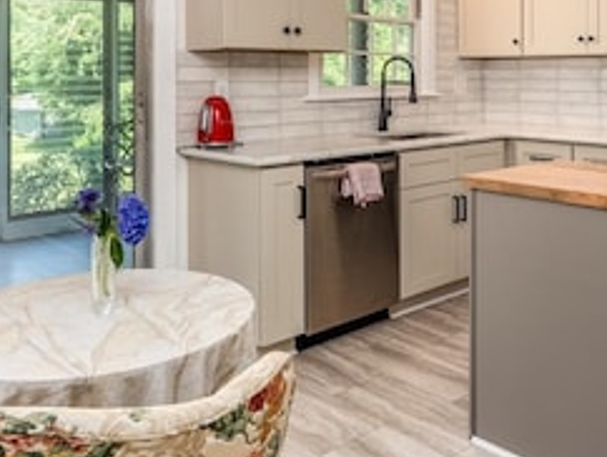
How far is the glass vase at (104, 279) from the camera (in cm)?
187.4
